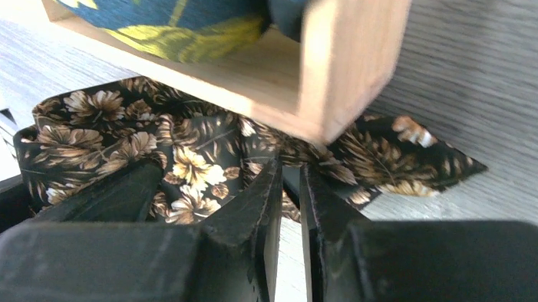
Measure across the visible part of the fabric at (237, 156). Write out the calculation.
Real span ≈ 16.6 cm
Endpoints: (15, 136), (465, 178)
Span in pixels = √((465 − 15)² + (178 − 136)²) = 452 px
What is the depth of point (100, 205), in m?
0.132
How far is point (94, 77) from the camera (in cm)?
22.9
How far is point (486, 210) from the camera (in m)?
0.112
